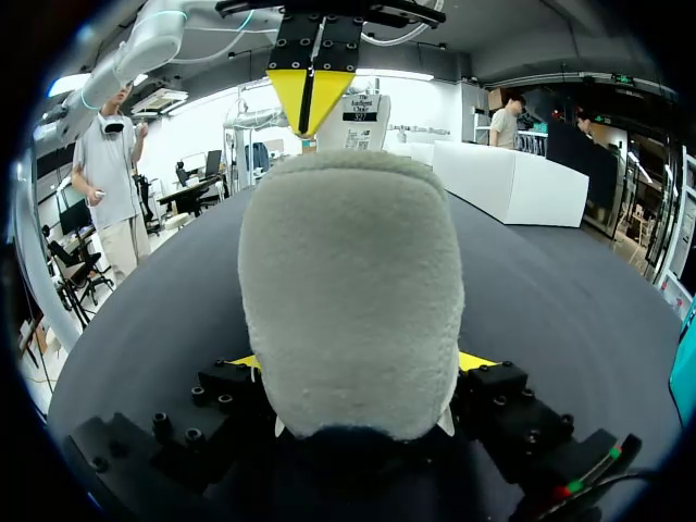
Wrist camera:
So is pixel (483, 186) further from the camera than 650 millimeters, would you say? nope
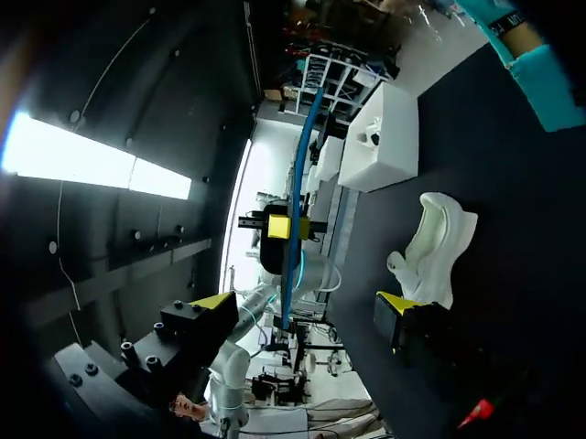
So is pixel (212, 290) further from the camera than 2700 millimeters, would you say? yep
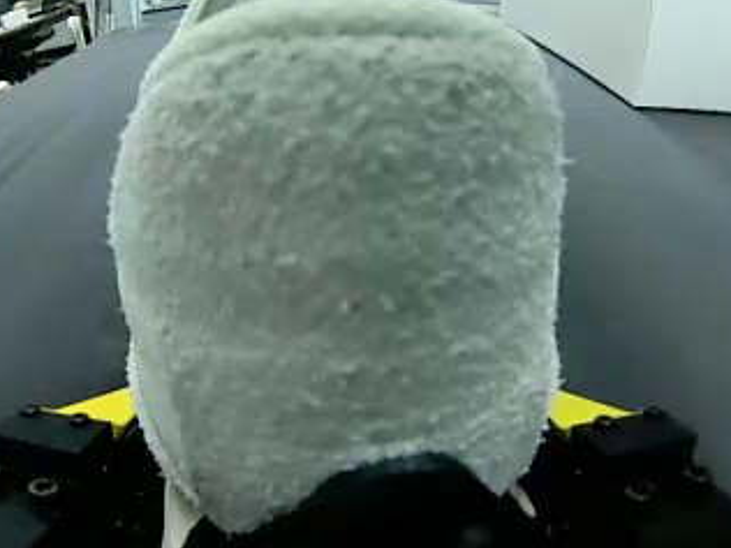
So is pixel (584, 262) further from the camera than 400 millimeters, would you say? nope
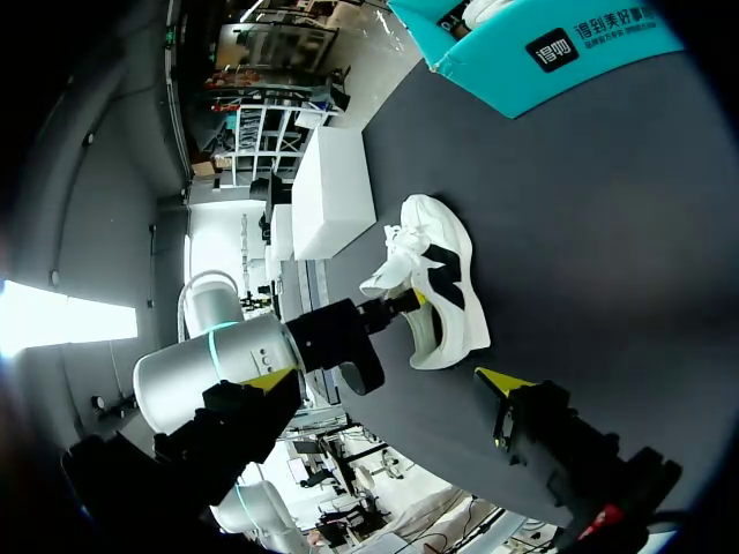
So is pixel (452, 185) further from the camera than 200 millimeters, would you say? yep
